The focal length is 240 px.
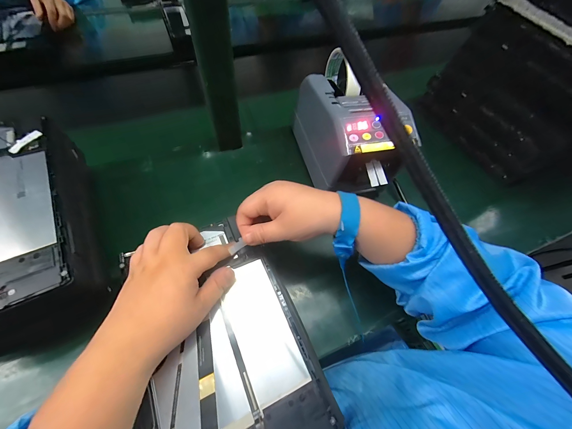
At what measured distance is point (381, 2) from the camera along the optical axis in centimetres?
135.8

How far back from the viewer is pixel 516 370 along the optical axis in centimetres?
17.9

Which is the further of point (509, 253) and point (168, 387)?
point (509, 253)

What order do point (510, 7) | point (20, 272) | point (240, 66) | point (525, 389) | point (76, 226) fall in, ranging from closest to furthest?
point (525, 389) → point (20, 272) → point (76, 226) → point (510, 7) → point (240, 66)

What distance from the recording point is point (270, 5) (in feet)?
3.41

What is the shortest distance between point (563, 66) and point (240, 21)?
116.2cm

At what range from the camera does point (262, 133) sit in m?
0.46

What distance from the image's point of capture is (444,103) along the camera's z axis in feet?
1.60

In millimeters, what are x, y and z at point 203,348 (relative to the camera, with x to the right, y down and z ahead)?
(-78, 127, 229)

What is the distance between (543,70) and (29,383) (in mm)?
781

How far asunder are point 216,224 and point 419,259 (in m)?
0.22

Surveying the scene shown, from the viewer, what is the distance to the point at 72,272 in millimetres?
212

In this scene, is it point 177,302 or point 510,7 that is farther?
point 510,7

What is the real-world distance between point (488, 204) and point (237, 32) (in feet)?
4.00

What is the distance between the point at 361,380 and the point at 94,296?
285mm

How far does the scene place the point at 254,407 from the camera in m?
0.21

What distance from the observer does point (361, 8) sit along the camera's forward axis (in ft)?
4.75

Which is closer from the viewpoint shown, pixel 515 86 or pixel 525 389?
pixel 525 389

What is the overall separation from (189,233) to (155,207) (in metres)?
0.14

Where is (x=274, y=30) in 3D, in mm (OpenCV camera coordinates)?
(-51, -845, 1106)

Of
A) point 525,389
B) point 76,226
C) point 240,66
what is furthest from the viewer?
point 240,66

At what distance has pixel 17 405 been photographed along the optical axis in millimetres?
239

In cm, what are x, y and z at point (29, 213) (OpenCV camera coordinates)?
(-24.6, -0.1, 23.1)
